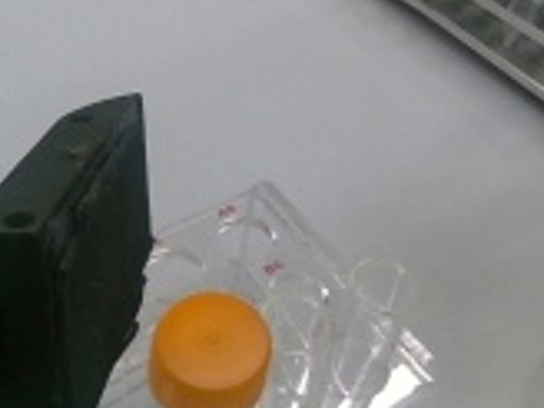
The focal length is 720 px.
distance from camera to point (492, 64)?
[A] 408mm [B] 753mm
A
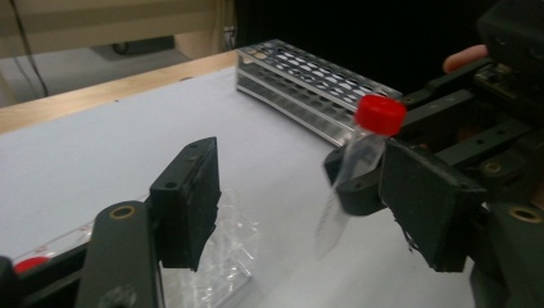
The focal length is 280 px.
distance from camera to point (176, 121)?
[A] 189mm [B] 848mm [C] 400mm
C
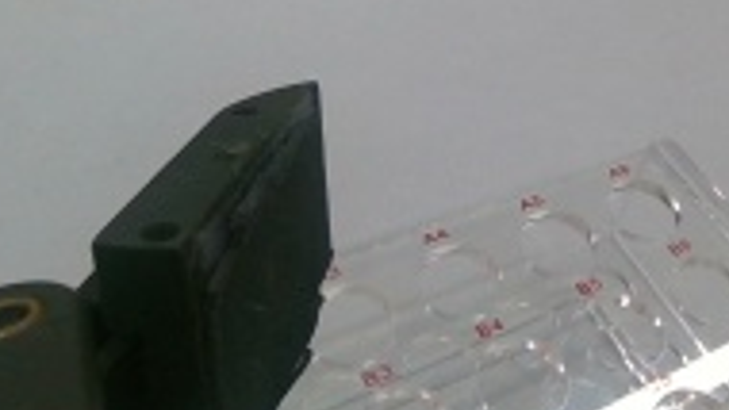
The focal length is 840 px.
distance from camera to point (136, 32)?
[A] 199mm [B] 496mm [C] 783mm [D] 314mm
D
